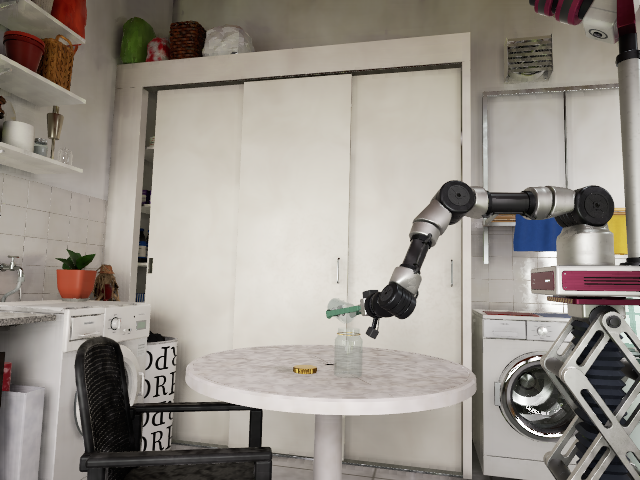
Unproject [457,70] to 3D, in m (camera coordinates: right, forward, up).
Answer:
(0.792, 2.626, 0.976)

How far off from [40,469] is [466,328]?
2071 millimetres

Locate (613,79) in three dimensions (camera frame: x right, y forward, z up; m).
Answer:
(1.921, 2.984, 1.051)

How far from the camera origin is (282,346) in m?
1.908

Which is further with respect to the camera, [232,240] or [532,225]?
[232,240]

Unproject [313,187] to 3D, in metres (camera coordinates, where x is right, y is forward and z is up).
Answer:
(-0.039, 2.721, 0.313)

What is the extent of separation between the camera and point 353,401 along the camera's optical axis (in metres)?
1.073

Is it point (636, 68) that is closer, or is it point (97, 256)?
point (636, 68)

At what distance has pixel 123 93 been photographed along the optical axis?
307.5cm

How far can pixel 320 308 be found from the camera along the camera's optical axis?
2.643 m

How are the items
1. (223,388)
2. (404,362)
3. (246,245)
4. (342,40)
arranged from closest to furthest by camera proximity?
(223,388)
(404,362)
(246,245)
(342,40)

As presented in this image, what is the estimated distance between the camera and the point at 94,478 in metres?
1.061

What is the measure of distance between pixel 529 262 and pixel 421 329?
99.0cm

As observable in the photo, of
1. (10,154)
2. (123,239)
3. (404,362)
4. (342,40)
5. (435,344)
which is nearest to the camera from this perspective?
(404,362)

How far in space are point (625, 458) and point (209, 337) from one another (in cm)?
220.5

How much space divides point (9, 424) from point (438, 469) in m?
2.031

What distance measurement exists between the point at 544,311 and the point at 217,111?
97.40 inches

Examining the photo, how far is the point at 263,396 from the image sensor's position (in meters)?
1.102

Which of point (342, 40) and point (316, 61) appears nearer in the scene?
point (316, 61)

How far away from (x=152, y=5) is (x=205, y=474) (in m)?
3.419

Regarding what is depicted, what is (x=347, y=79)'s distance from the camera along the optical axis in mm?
2738

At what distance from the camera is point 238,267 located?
278.0 cm

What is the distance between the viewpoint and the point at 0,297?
225.9 cm
